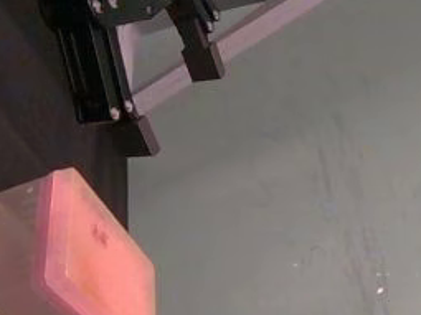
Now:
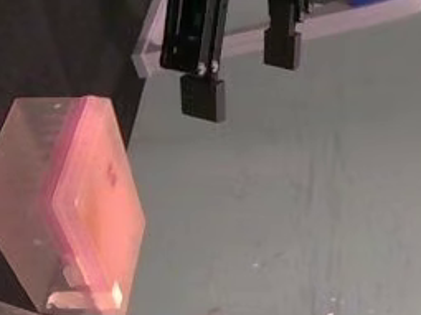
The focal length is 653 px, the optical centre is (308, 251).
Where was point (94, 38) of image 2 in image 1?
[58, 111]
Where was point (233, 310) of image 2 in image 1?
[287, 314]
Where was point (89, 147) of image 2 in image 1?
[67, 218]
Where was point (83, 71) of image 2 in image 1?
[55, 146]
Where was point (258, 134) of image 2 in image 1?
[261, 139]
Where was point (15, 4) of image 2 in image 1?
out of view
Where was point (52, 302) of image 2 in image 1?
out of view
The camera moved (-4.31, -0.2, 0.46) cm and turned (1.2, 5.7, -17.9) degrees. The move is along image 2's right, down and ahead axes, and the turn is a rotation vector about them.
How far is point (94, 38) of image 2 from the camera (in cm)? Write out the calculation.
Match in image 1: (58, 111)
Lens distortion: small
Without the rotation = (58, 111) rotated by (-1.2, -5.7, 17.9) degrees = (39, 37)
Disparity in x = 39 - 94 = -55 px
Pixels from centre = 39 - 308 = -269 px
Depth = (focal length * move right - pixels from centre * move ahead) / disparity = (653 * (-4.31) - (-269) * 0.46) / (-55) = (-2814.43 - (-123.74)) / (-55) = -2690.69 / (-55) = 48.9 cm
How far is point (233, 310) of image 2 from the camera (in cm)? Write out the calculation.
Match in image 1: (287, 314)
Lens distortion: small
Without the rotation = (287, 314) rotated by (-1.2, -5.7, 17.9) degrees = (202, 309)
Disparity in x = 202 - 233 = -31 px
Pixels from centre = 202 - 308 = -106 px
Depth = (focal length * move right - pixels from centre * move ahead) / disparity = (653 * (-4.31) - (-106) * 0.46) / (-31) = (-2814.43 - (-48.76)) / (-31) = -2765.67 / (-31) = 89.2 cm
